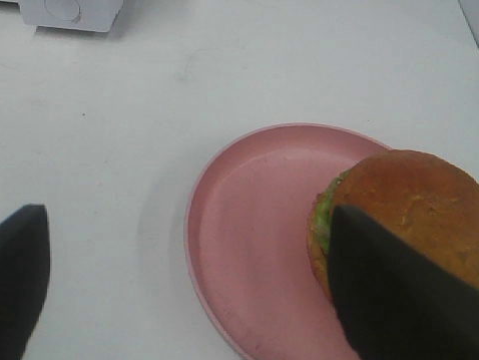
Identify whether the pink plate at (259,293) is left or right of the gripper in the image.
Right.
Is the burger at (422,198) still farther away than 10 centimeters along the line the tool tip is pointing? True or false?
True.
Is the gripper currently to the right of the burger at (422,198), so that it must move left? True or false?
False.
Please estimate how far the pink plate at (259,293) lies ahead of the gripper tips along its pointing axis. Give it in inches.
Approximately 7.1 inches.
